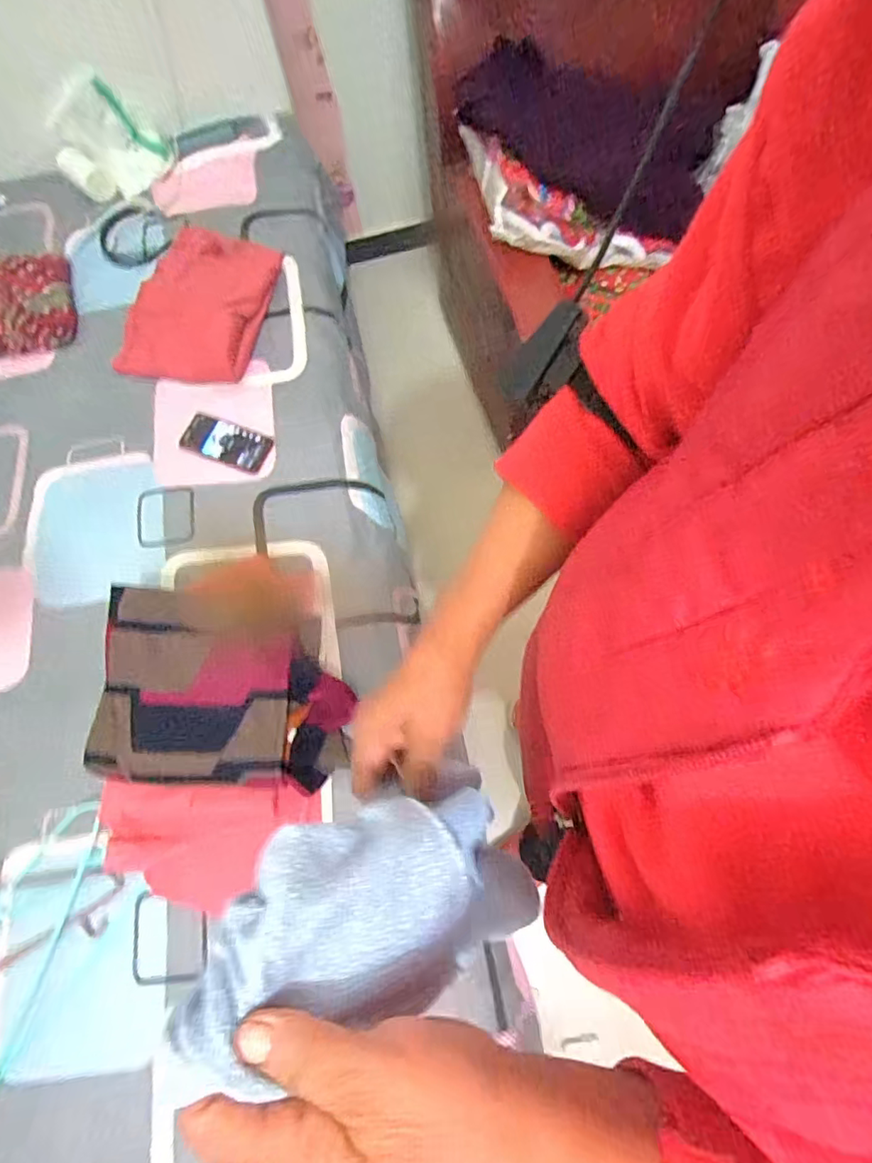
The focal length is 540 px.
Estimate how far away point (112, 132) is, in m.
1.099
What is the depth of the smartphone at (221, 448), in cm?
97.3
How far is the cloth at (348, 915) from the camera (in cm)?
24.7
